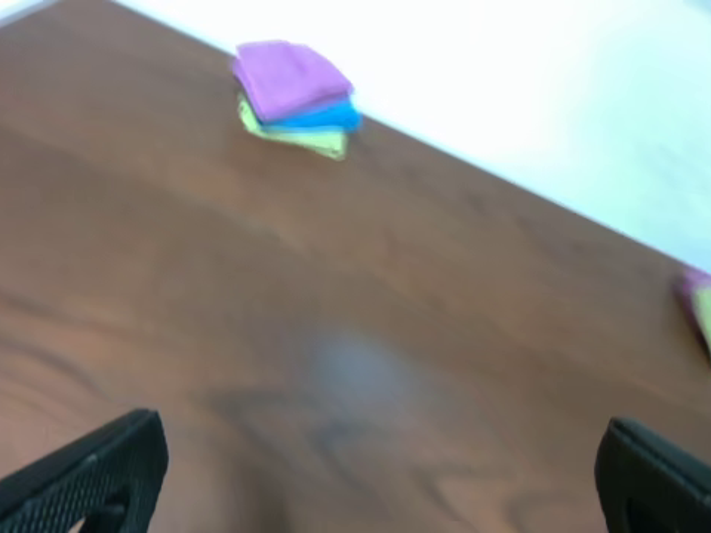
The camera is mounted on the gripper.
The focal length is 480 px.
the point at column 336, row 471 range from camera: 44 centimetres
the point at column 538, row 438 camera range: 53 centimetres
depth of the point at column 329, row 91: 69 centimetres
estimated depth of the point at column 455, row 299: 62 centimetres
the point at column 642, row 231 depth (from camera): 90 centimetres
